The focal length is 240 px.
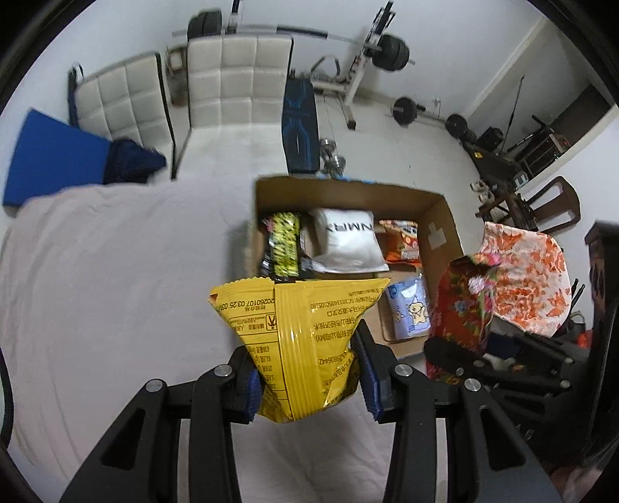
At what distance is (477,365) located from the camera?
0.343ft

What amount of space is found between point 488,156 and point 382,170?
6.061 ft

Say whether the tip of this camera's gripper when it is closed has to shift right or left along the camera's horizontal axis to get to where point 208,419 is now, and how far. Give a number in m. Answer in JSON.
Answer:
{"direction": "left", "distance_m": 0.029}

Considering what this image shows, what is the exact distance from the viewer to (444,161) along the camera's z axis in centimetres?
186.2

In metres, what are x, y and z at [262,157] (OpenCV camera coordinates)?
(-0.187, -0.407, 0.845)

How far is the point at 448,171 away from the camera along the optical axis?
182.3cm

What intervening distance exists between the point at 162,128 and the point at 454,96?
8.859 feet

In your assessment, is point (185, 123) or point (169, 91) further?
point (169, 91)

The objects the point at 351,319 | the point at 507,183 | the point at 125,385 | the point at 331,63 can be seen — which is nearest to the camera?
the point at 351,319

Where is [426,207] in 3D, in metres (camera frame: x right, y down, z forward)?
(0.229, -0.109, 0.424)

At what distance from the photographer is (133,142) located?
0.661 m

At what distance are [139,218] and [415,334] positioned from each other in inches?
21.15

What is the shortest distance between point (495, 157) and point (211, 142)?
3201mm

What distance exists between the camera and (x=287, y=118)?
131.8cm

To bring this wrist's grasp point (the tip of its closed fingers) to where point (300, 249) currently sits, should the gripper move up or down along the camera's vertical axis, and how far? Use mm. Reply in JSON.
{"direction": "up", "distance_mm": 56}

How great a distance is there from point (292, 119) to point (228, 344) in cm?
143.6

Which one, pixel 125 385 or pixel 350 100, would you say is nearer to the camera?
pixel 125 385

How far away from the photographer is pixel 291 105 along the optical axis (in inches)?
53.03

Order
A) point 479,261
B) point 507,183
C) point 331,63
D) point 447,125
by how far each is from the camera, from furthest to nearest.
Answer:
point 447,125
point 507,183
point 331,63
point 479,261

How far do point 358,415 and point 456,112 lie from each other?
3.034 meters

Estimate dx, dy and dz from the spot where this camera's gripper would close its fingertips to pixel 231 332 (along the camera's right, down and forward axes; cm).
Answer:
(-12.2, 7.3, 20.9)

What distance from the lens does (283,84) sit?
2.429 ft

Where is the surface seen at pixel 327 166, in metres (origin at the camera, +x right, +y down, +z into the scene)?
(0.102, -0.589, 1.377)

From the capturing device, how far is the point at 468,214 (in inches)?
66.51

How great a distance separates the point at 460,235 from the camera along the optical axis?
5.130ft

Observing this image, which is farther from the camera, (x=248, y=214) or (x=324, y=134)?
(x=324, y=134)

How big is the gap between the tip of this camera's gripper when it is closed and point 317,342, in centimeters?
4.3
